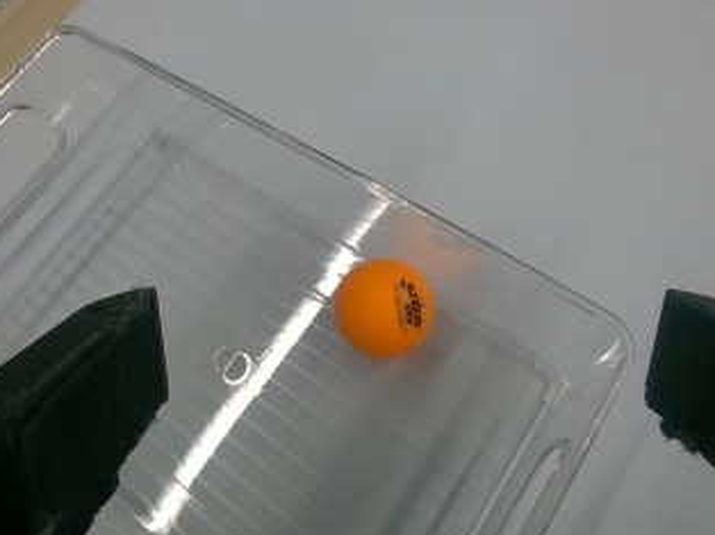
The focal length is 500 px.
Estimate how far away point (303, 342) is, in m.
0.236
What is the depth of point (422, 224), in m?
0.249
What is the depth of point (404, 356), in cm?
22.7
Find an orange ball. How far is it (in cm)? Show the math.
Pixel: (383, 297)
Opposite edges: (335, 308), (431, 308)
Size in the image = 431 - 335 = 96 px
Real size ~ 3.8 cm
Distance = focal length * real size / size in the image = 500 * 3.8 / 96 = 19.8 cm
